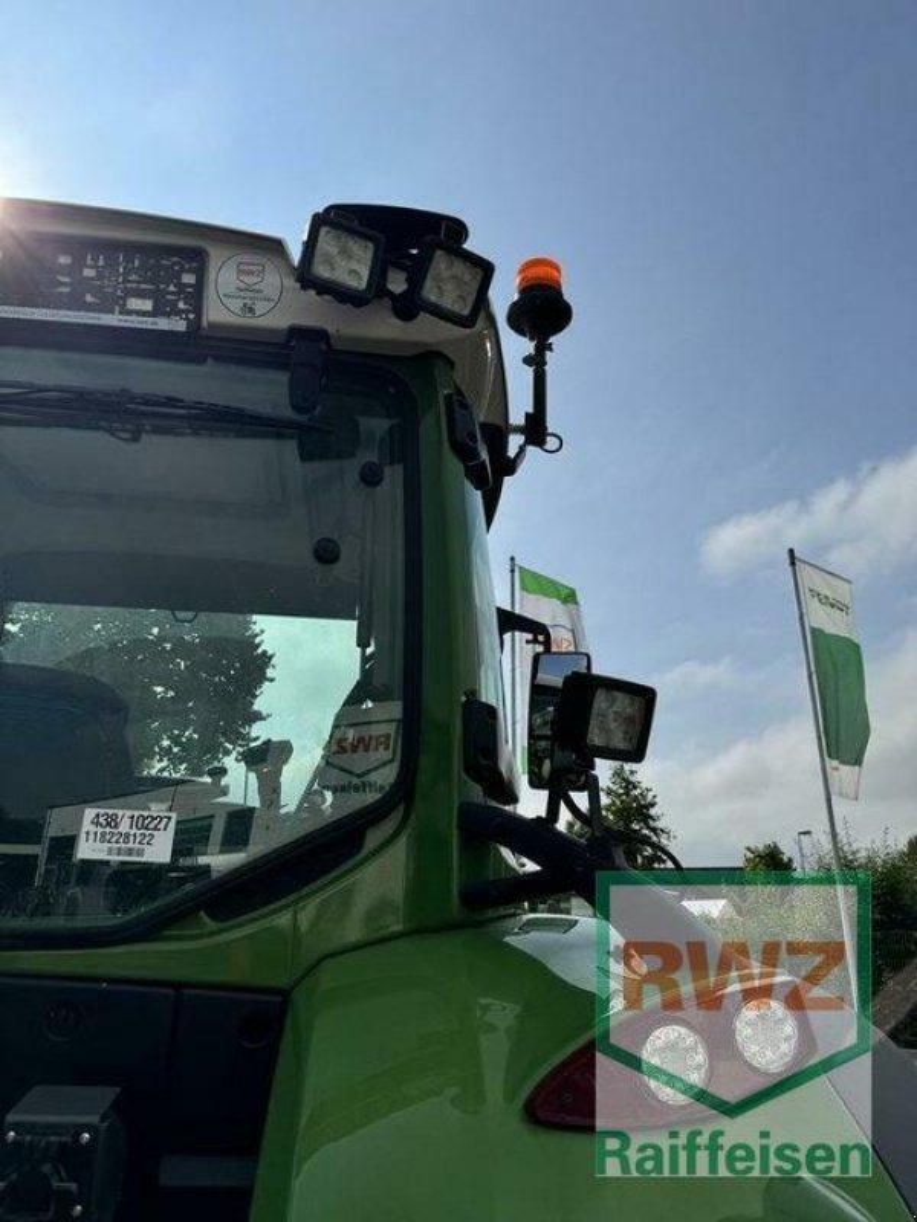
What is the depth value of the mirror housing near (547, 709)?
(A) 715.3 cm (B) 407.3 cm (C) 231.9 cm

(B)

